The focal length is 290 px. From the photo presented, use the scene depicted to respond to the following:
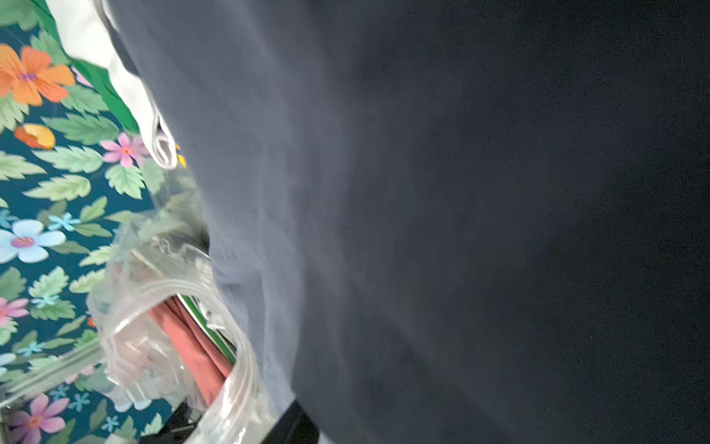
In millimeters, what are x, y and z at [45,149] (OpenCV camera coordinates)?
(-475, -104, 518)

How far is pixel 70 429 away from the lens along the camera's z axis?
686 millimetres

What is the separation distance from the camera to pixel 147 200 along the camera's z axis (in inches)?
25.64

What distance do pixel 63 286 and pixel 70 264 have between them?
0.054 m

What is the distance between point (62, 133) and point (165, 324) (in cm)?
40.6

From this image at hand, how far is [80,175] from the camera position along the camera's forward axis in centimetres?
56.4

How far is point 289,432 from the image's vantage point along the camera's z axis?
0.247 ft

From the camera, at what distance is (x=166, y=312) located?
31.2cm

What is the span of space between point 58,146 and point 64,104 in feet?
0.215

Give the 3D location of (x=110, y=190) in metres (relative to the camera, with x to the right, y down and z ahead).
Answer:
(-0.451, -0.054, 0.606)

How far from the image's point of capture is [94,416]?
710 millimetres

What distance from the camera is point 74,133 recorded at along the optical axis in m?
0.530

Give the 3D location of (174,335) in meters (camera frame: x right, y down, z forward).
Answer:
(-0.179, 0.107, 0.314)

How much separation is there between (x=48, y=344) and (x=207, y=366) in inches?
25.89

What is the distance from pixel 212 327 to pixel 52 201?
0.466m

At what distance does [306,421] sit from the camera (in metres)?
0.084

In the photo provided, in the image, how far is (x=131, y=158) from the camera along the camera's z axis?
23.51 inches
